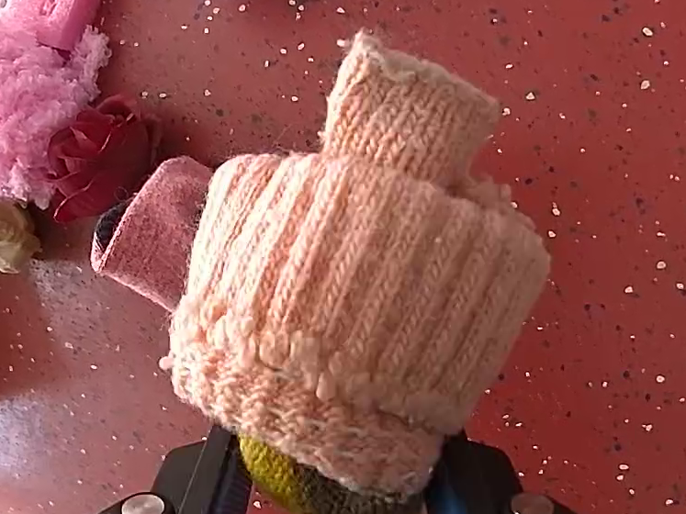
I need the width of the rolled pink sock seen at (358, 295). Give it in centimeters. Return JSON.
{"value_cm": 5.5}
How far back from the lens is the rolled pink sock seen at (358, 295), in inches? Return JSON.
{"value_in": 3.0}
